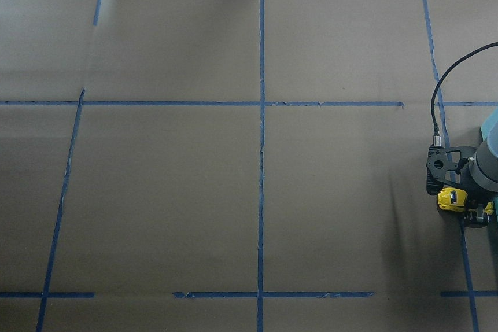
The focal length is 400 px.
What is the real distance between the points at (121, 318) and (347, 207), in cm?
47.6
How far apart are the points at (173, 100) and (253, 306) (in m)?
0.46
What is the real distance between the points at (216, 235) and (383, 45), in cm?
57.8
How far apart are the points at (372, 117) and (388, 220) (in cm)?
22.7
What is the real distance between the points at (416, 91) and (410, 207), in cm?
26.9
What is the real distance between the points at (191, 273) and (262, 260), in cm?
13.7
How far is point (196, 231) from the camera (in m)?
0.80
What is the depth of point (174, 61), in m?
0.94
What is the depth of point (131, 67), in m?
0.93
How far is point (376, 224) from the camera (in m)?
0.81
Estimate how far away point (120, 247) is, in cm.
78.6
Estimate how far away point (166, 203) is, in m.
0.82
